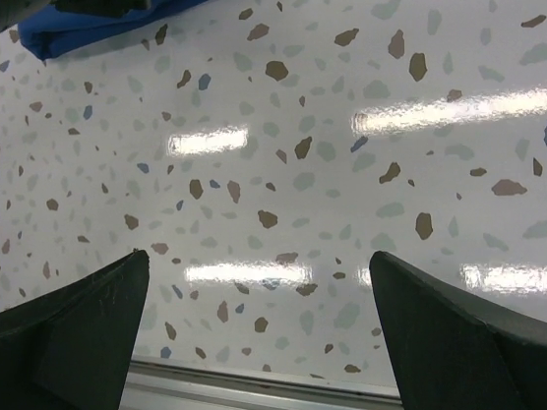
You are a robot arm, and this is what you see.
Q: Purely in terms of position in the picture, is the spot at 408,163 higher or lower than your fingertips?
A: The spot at 408,163 is higher in the picture.
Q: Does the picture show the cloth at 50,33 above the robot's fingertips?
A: Yes.
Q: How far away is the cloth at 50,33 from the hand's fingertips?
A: About 15.1 inches from the cloth at 50,33.
